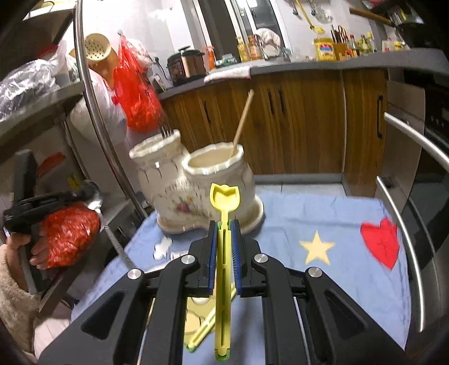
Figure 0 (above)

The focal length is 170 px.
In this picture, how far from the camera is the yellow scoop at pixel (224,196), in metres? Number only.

0.145

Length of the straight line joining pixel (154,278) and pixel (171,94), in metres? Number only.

1.171

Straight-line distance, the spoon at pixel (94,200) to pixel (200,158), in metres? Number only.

0.194

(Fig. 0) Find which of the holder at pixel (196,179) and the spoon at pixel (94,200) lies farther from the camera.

spoon

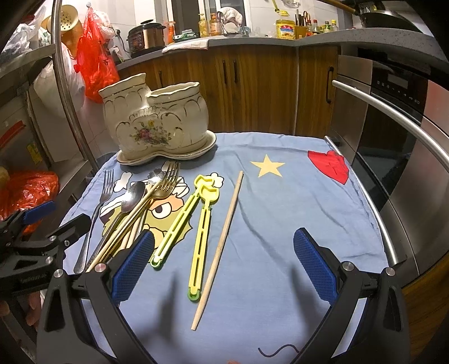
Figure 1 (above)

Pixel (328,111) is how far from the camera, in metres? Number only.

0.542

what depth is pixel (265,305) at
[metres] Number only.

0.110

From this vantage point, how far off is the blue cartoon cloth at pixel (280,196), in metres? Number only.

0.200

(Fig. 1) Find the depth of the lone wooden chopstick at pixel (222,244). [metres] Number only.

0.158

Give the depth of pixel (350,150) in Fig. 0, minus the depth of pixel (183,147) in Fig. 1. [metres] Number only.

0.490

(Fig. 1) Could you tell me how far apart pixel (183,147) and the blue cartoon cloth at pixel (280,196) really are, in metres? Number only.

0.155

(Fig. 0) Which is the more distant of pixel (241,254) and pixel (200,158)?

pixel (200,158)

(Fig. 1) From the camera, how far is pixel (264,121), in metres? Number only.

1.052

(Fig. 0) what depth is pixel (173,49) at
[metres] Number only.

1.164

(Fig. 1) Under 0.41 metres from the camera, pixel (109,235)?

Yep

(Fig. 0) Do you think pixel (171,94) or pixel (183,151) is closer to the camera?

pixel (183,151)

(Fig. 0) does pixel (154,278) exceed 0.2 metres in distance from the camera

Nope

